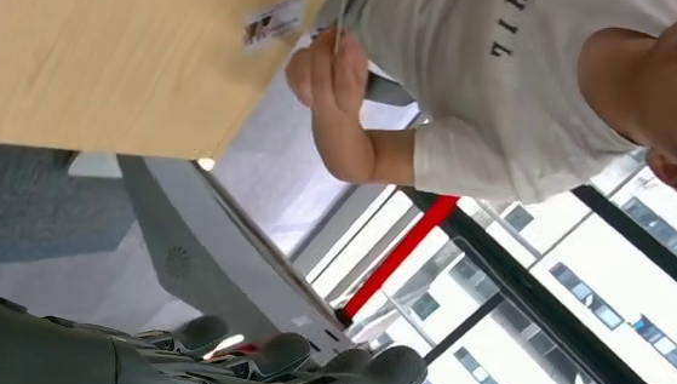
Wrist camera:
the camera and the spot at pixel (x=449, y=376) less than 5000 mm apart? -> yes
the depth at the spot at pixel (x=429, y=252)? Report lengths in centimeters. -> 394.8 cm
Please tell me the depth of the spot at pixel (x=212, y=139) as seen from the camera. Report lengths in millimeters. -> 662 mm
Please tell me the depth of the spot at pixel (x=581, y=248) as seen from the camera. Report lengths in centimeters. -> 345.5 cm
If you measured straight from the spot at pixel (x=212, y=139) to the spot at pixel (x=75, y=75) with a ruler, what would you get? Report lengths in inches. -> 9.0 in
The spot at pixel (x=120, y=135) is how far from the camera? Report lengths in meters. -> 0.536 m
